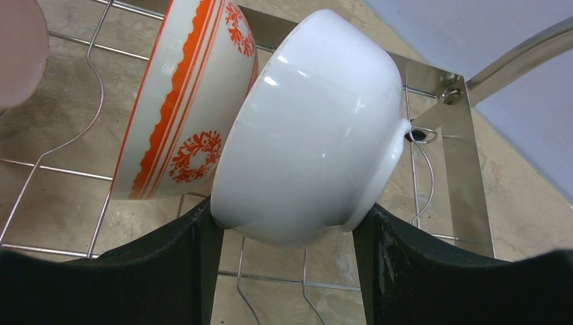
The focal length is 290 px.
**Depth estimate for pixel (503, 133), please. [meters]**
0.340 metres

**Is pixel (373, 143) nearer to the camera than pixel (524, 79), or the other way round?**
Pixel (373, 143)

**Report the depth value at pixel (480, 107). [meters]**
0.342 metres

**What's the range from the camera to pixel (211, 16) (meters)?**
0.105 metres

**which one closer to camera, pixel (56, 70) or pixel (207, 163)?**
Pixel (207, 163)

